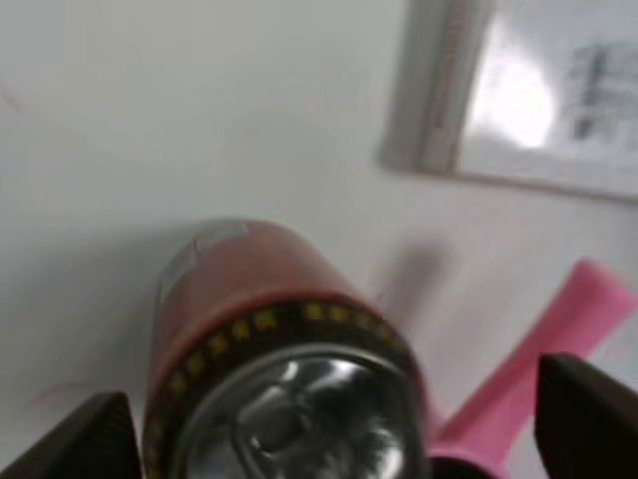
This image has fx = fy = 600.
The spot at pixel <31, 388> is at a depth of 205 mm.
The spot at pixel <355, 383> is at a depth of 113 mm.
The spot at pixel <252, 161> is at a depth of 204 mm.
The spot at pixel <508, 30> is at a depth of 191 mm.
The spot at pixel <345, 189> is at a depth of 215 mm.
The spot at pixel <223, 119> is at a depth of 199 mm.
